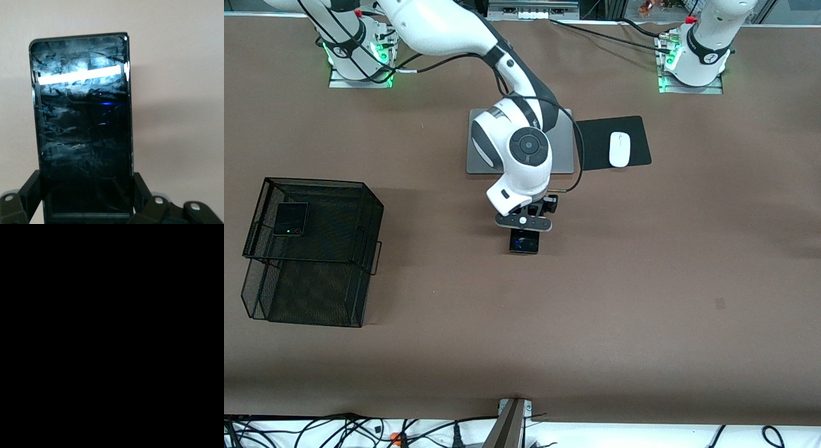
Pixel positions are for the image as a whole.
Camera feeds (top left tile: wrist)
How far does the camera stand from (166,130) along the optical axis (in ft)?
0.770

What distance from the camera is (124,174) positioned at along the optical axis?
131mm

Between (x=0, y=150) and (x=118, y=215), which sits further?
(x=0, y=150)

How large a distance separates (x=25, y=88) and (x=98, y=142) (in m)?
0.136

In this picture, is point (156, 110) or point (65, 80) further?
point (156, 110)

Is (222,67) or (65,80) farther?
(222,67)

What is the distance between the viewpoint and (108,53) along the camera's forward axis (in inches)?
4.82

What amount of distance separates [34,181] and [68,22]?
0.567ft

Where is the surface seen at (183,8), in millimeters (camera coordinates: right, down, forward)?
(83, -120, 214)

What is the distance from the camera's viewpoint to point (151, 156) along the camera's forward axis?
23.9 cm

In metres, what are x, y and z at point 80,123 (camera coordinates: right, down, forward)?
(-0.023, 0.008, 0.127)

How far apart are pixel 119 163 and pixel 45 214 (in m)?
0.070

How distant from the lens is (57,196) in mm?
133

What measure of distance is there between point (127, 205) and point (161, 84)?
0.147 meters

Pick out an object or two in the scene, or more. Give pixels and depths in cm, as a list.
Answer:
- long slim black phone [81, 117]: 12.7 cm

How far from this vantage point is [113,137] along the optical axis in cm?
12.9

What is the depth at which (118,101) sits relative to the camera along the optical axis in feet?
0.413

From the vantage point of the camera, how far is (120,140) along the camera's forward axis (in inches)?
5.07
